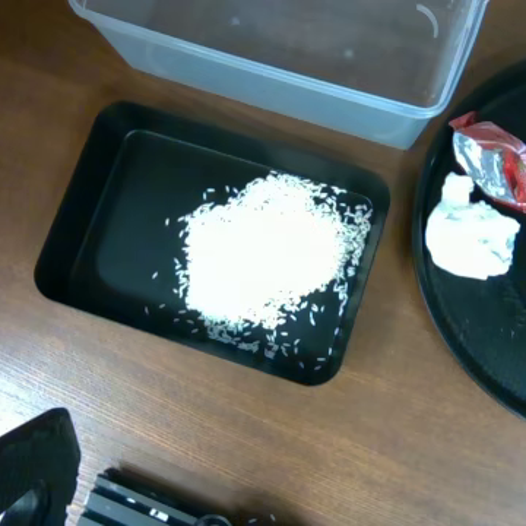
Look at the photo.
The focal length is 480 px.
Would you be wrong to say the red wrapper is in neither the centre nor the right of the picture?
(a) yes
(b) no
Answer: (a)
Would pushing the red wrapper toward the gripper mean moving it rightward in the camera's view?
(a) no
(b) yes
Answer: (a)
